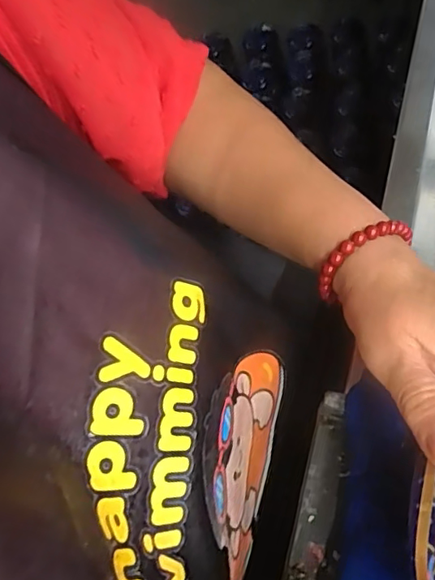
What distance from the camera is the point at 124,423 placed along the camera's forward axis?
0.225 meters

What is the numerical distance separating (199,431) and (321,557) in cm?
9.8

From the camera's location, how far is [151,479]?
9.07 inches

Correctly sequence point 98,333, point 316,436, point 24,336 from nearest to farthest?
1. point 24,336
2. point 98,333
3. point 316,436

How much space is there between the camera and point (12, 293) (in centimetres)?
19.9

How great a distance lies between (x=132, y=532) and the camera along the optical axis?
0.216 meters

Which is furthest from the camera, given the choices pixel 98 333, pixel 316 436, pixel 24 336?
pixel 316 436

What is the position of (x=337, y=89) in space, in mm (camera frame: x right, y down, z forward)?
(256, -429, 1087)

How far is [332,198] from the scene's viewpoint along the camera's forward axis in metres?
0.287

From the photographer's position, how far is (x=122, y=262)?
0.233 m

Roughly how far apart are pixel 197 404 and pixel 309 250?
3.92 inches

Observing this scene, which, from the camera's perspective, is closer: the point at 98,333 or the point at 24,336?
the point at 24,336

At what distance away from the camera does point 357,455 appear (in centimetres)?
27.5

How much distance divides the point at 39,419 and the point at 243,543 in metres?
0.161

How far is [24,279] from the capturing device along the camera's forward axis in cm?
20.3

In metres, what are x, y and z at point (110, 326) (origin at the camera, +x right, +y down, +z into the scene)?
(-0.039, 0.013, 0.226)

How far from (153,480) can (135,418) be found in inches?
1.04

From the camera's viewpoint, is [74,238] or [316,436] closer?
[74,238]

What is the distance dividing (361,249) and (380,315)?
0.044 metres

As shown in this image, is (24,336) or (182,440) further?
(182,440)

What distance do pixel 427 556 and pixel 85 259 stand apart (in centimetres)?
17.0

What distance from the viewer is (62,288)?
213mm

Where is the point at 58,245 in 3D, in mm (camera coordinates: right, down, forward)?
(-56, -18, 213)
